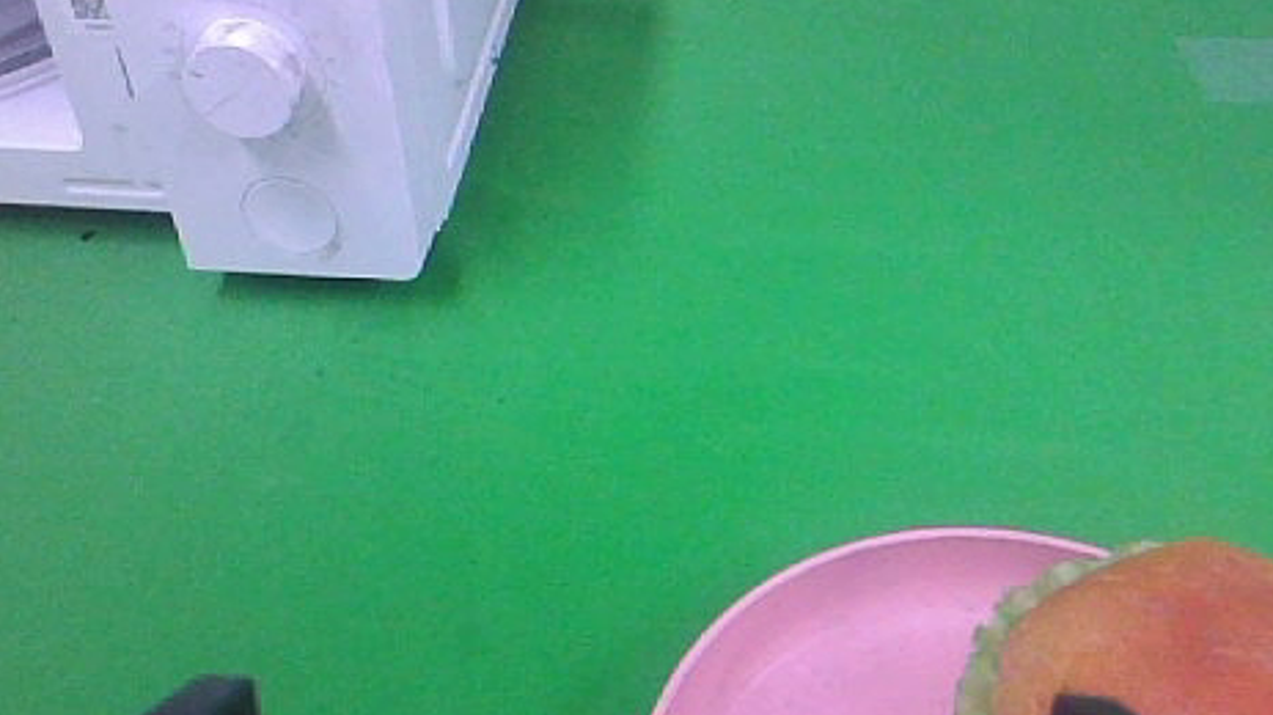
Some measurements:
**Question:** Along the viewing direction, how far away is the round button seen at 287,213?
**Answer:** 507 mm

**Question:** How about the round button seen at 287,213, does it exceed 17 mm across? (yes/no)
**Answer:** yes

